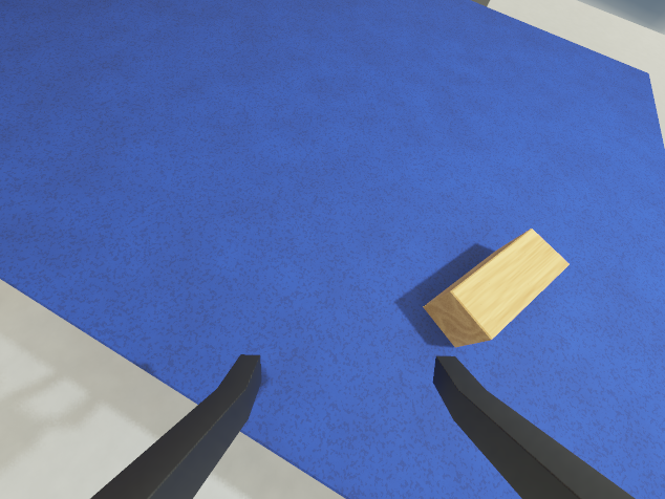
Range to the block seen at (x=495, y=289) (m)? About 0.238 metres.
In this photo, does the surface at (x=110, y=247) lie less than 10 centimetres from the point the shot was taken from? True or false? False.
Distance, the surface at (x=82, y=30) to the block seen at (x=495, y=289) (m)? About 0.672 metres.
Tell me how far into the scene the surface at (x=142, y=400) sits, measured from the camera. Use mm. About 755 millimetres.
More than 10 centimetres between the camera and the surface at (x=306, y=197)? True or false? True.
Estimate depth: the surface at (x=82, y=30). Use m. About 0.403 metres.
